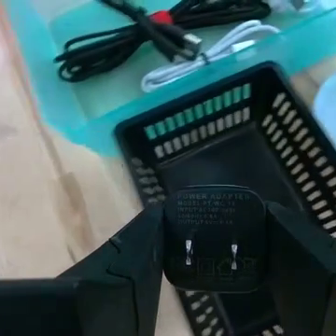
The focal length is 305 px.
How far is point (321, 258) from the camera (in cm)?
6.9
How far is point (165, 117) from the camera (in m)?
0.191
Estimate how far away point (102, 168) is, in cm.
23.4
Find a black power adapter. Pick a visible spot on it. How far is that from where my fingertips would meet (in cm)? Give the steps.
Where the fingertips would meet: pixel (218, 217), depth ~ 10.9 cm
Black power adapter: pixel (213, 232), depth ~ 9.1 cm
Forward = object depth - fingertip depth = 9.1 - 10.9 = -1.8 cm
Right of the fingertips ~ -0.3 cm
Down from the fingertips ~ 0.2 cm
Straight-line distance = sqrt(forward**2 + right**2 + down**2) = sqrt((-1.8)**2 + (-0.3)**2 + 0.2**2) = 1.8 cm
